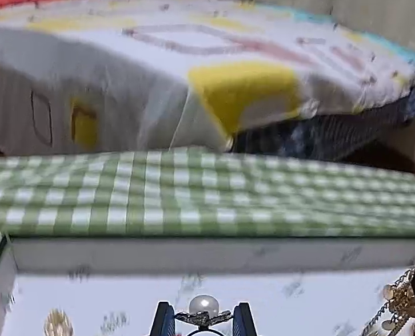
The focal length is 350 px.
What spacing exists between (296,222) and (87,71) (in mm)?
408

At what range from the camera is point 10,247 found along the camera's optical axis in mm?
202

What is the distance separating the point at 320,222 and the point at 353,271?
0.165 ft

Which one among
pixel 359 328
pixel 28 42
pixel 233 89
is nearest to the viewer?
pixel 359 328

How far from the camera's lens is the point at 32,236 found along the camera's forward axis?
204mm

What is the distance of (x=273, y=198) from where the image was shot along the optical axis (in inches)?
13.90

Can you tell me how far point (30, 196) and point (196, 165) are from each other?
0.170m

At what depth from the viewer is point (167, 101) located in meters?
0.421

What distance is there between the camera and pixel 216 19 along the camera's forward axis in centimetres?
98.3

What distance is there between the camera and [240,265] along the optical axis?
0.236m

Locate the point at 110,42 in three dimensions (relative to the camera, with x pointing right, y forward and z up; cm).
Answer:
(-15.3, 53.0, 20.8)

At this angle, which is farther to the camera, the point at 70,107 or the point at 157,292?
the point at 70,107

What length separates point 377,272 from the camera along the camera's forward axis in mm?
254

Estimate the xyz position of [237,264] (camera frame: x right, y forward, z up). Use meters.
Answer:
(0.020, 0.234, -0.065)

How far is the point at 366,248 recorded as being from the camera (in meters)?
0.248

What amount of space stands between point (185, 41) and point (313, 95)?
241mm

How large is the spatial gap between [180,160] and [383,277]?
23.2cm

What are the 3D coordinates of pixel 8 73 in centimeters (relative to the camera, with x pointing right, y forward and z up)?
(-47.8, 74.6, 25.0)

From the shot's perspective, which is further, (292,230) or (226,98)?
(226,98)

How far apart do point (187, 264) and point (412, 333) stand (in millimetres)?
174

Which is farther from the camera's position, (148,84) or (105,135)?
(105,135)

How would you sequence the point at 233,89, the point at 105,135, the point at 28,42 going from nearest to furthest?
the point at 233,89, the point at 105,135, the point at 28,42

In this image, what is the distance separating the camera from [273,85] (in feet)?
1.629
